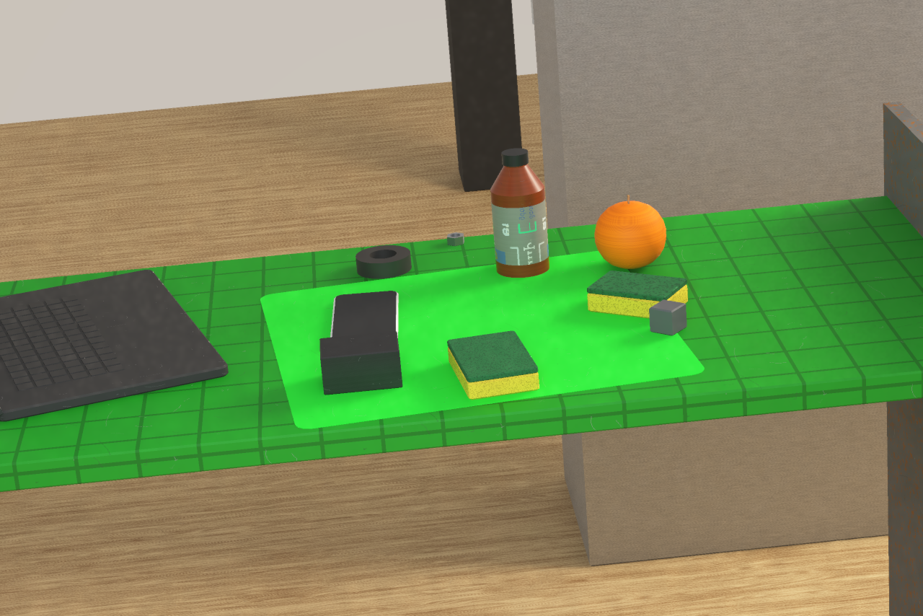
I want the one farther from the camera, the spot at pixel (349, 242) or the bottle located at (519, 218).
The spot at pixel (349, 242).
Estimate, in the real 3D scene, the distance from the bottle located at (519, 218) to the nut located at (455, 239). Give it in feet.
0.5 ft.
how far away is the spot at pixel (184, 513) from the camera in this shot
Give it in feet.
13.6 ft.
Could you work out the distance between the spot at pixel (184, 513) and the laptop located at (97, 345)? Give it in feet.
5.9 ft.
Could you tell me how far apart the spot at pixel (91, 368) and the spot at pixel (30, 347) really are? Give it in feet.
0.4 ft.
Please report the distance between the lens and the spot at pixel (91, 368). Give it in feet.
7.7 ft.
